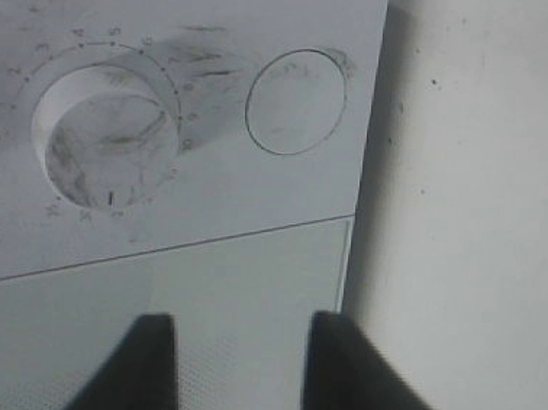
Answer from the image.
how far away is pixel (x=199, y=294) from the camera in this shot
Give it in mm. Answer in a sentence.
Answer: Pixel (x=199, y=294) lies at roughly 252 mm from the camera.
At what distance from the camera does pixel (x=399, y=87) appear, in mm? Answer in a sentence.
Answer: In this image, the depth of pixel (x=399, y=87) is roughly 258 mm.
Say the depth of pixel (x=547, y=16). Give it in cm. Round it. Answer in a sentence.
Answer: From the viewpoint of this photo, pixel (x=547, y=16) is 19 cm away.
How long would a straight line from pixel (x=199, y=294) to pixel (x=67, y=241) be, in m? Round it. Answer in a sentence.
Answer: The distance separating pixel (x=199, y=294) and pixel (x=67, y=241) is roughly 0.05 m.
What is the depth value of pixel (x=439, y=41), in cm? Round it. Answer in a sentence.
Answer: Pixel (x=439, y=41) sits 23 cm from the camera.
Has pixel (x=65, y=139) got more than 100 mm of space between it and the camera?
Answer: Yes.
